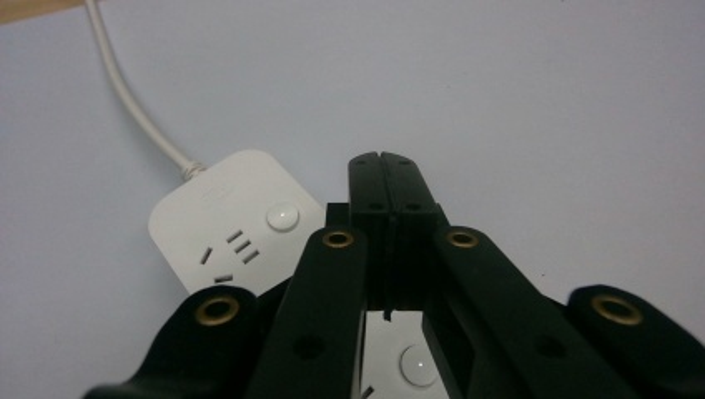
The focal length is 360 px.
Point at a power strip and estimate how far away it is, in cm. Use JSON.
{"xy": [233, 223], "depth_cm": 16.2}
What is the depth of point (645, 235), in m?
0.20
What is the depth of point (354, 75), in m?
0.27
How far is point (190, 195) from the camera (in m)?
0.17
